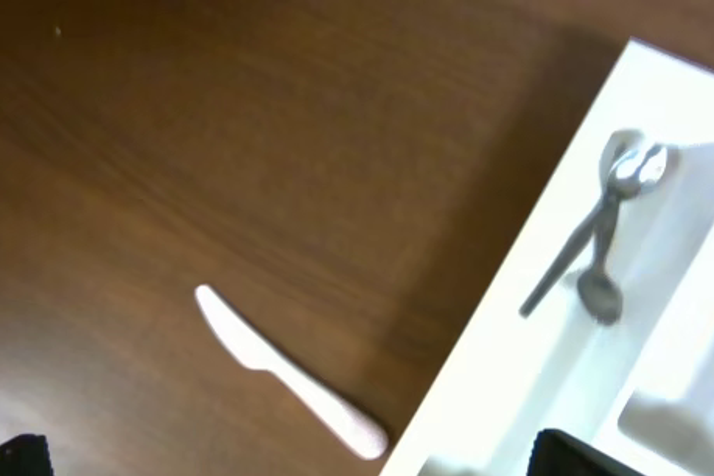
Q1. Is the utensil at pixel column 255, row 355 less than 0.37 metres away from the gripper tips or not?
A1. Yes

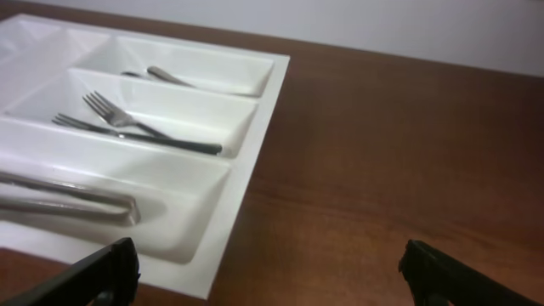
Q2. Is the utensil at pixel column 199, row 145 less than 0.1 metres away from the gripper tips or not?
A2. No

